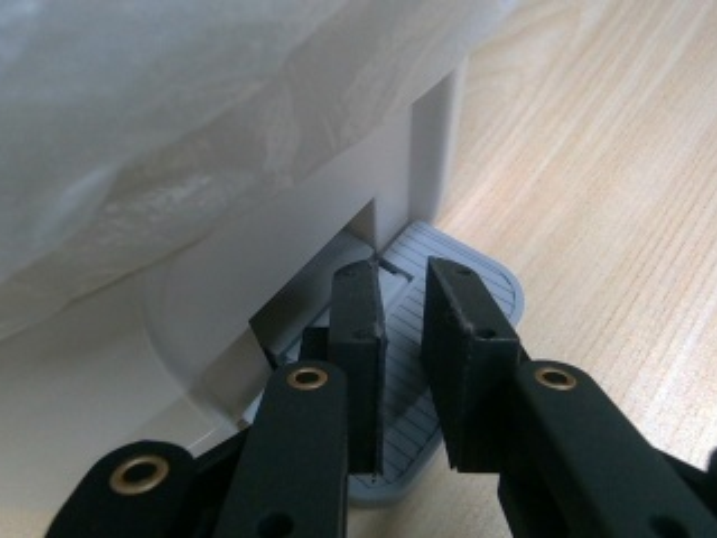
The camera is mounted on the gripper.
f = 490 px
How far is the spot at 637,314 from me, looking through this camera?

0.124m

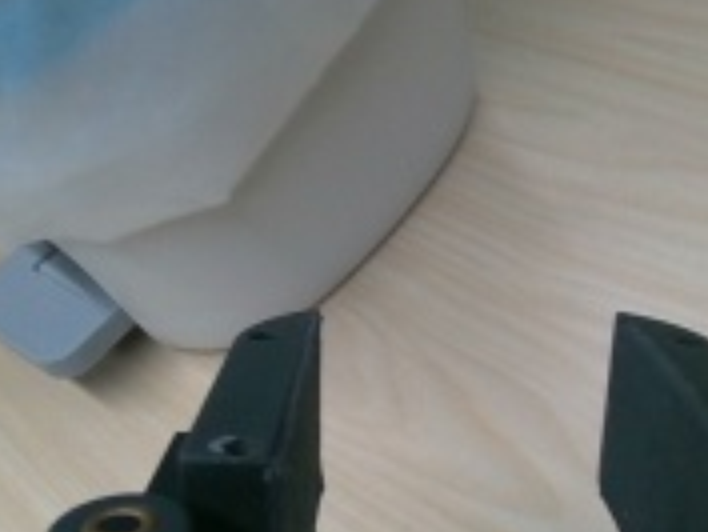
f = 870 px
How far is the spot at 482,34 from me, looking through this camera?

0.383m

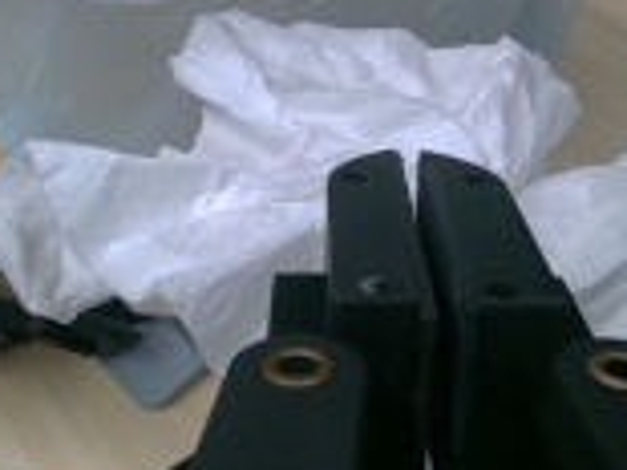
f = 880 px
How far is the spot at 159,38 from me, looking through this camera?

0.216m

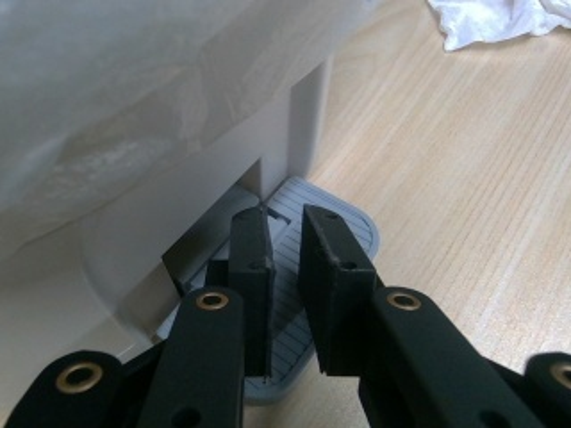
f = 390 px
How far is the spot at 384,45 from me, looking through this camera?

0.203m

